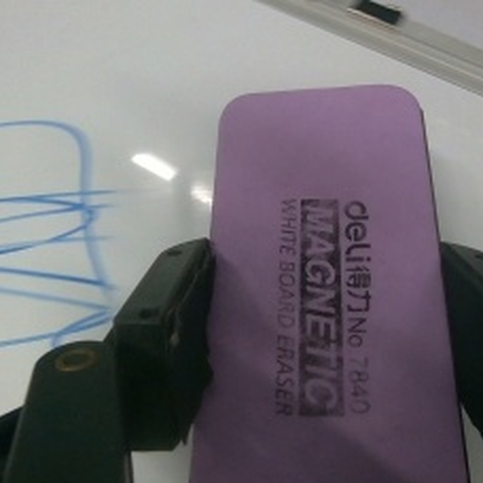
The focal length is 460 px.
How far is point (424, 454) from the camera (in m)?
0.07
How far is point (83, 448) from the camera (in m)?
0.05
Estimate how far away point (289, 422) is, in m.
0.08
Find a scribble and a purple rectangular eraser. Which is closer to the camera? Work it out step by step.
Scribble: pixel (70, 206), depth ≈ 13.8 cm
Purple rectangular eraser: pixel (329, 428), depth ≈ 7.6 cm
Comparison: 7.6 < 13.8
Answer: purple rectangular eraser
